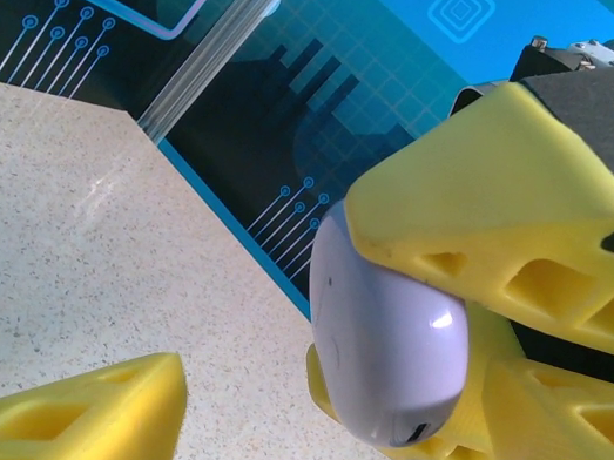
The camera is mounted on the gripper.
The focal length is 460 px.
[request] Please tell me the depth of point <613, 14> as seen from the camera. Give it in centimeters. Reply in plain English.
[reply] Looking through the camera, point <613, 14> is about 57.6 cm away.
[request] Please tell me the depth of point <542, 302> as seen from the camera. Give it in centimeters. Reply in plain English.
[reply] Looking through the camera, point <542, 302> is about 6.8 cm away.
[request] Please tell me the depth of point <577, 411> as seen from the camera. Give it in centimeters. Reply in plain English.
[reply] Looking through the camera, point <577, 411> is about 7.0 cm away.
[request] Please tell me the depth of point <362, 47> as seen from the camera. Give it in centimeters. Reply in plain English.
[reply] Looking through the camera, point <362, 47> is about 69.1 cm away.
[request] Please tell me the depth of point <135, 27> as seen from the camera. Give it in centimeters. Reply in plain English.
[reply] Looking through the camera, point <135, 27> is about 63.2 cm away.
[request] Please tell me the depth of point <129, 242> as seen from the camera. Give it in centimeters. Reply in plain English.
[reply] Looking through the camera, point <129, 242> is about 51.0 cm away.
